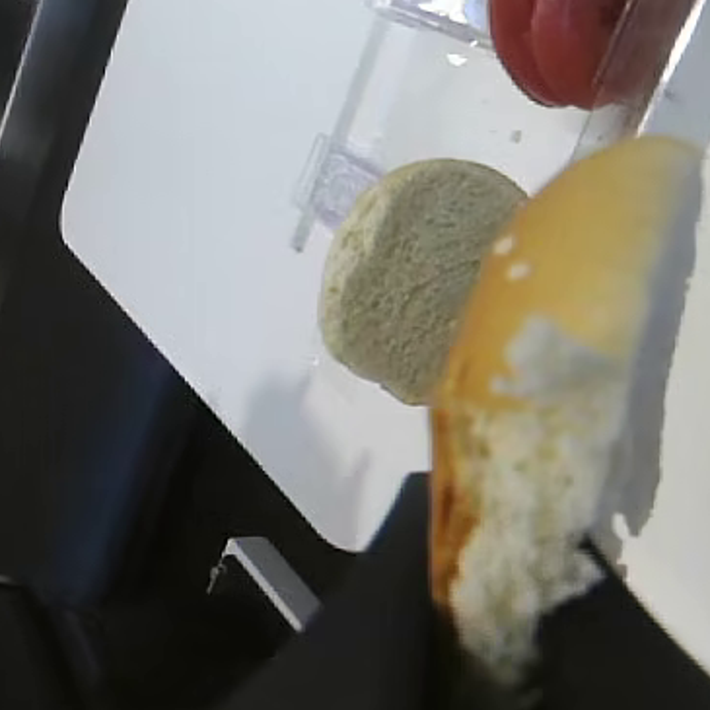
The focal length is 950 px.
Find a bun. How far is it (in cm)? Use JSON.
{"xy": [409, 248], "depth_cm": 31.0}
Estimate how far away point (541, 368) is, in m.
0.077
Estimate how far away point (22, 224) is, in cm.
73.2
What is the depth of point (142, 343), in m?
0.637
